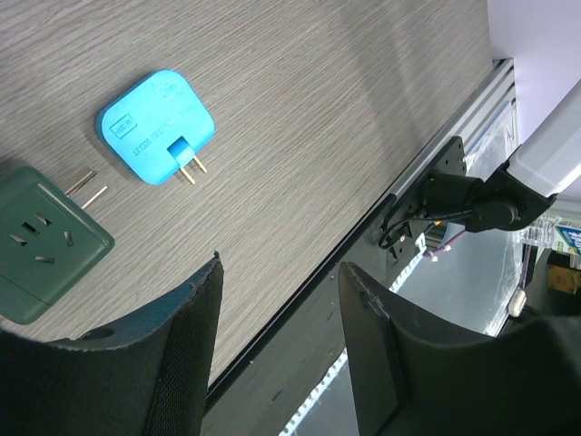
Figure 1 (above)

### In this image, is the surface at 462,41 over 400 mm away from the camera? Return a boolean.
True

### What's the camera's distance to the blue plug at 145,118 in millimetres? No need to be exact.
221 mm, roughly.

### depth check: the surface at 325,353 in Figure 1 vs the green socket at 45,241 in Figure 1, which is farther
The surface at 325,353 in Figure 1, I'd say.

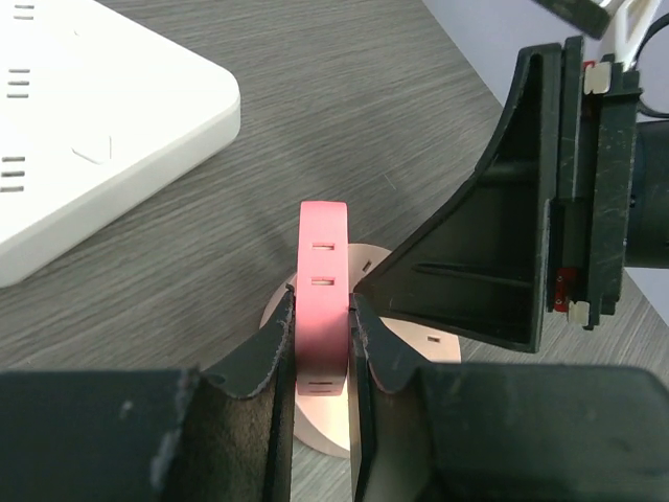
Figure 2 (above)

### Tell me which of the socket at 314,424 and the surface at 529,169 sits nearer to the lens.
The surface at 529,169 is the nearer one.

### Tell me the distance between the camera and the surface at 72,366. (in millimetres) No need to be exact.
Approximately 162 mm.

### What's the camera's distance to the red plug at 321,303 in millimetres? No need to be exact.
123 mm, roughly.

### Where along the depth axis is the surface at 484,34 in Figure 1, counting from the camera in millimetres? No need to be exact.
Somewhere near 518 mm.

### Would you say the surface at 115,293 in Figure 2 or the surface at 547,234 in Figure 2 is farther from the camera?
the surface at 115,293 in Figure 2

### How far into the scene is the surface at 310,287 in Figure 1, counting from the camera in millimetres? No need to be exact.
About 379 mm from the camera.

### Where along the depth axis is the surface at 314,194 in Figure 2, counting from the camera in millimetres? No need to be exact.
The depth is 245 mm.

